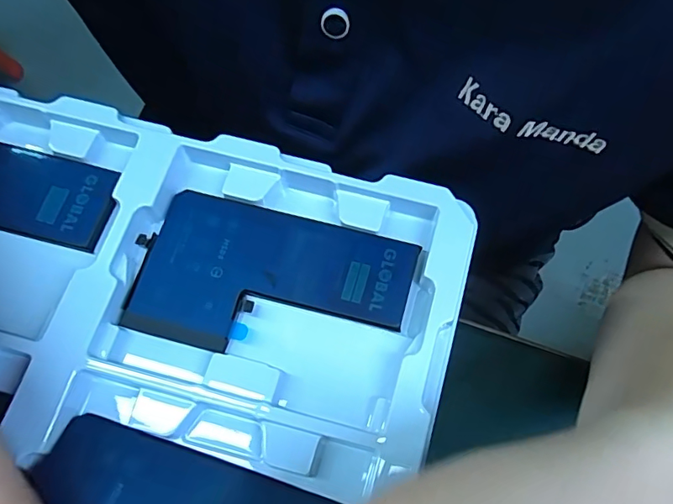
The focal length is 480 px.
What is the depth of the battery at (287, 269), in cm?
20.1
